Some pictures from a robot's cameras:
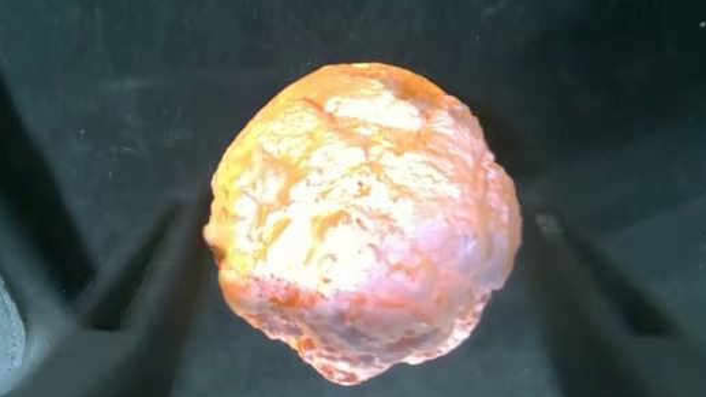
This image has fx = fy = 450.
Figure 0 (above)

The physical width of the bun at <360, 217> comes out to 6.9 cm.
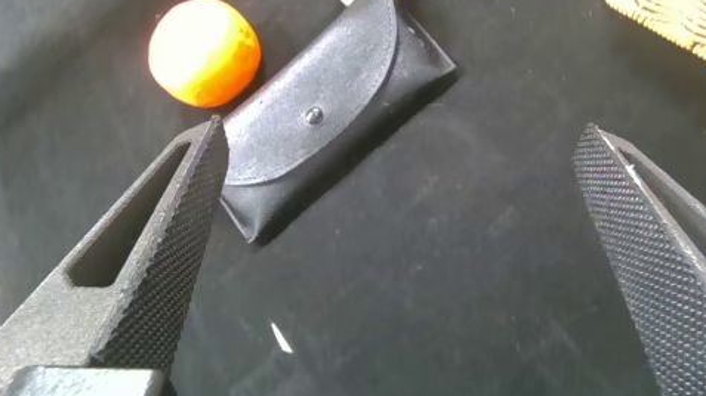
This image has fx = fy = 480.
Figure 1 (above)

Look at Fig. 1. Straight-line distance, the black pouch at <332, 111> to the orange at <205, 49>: 10.5 cm.
